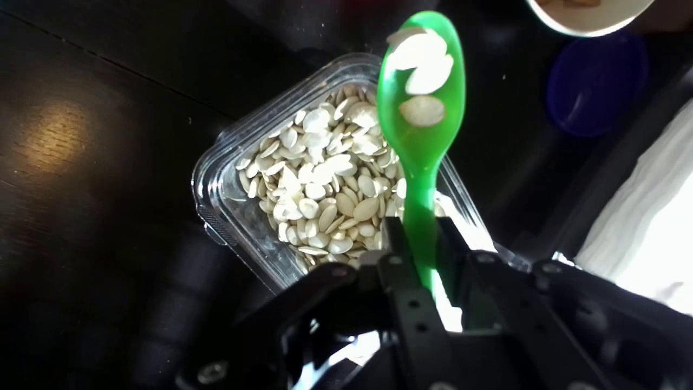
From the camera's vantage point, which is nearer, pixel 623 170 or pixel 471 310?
pixel 471 310

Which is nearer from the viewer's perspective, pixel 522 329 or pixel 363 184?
pixel 522 329

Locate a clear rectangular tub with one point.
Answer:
(297, 93)

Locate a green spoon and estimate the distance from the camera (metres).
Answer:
(422, 143), 0.153 metres

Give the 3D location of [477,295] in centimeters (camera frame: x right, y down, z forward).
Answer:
(3.7, 2.8, 11.4)

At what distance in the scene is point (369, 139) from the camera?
0.824 feet

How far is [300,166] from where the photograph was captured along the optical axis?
10.38 inches

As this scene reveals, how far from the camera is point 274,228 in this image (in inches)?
11.07

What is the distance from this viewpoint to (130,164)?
281mm

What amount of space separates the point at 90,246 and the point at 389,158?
231 mm

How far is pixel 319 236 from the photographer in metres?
0.284

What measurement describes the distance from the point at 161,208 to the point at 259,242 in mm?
93

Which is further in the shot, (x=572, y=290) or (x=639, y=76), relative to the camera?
(x=639, y=76)

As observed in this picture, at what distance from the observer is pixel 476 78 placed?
0.309m

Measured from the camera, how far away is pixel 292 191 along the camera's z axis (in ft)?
0.879

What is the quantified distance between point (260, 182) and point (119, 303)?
16.1 cm

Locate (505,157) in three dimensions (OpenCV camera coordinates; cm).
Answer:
(13.3, -3.5, 33.9)

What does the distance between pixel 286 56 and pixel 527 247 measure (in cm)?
27.1

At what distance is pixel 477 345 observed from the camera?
92 mm
